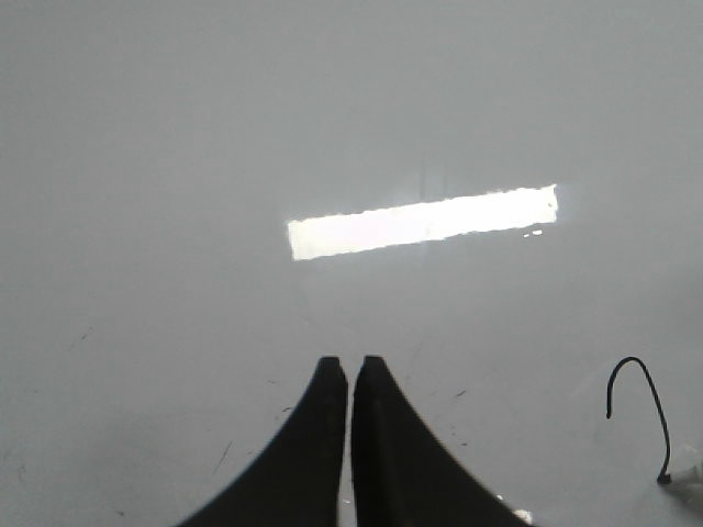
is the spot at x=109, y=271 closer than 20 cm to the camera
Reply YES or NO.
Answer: NO
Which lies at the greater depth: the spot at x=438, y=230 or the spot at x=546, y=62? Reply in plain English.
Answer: Out of the spot at x=438, y=230 and the spot at x=546, y=62, the one further from the camera is the spot at x=546, y=62.
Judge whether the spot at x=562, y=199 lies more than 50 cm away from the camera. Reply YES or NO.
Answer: NO
